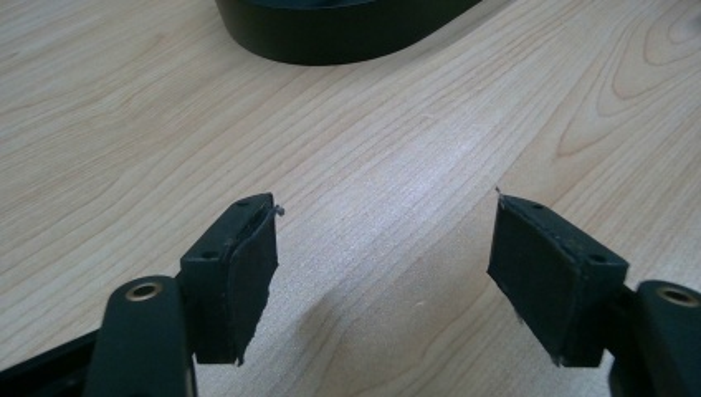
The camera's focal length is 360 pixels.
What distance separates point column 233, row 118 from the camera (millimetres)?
174 millimetres.
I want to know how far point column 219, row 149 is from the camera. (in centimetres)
16 centimetres.
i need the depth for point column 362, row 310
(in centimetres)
12 centimetres.
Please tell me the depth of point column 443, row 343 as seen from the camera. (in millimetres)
110 millimetres.
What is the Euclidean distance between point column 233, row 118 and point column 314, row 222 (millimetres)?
74 millimetres.
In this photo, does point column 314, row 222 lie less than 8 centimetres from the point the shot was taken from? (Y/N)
N.
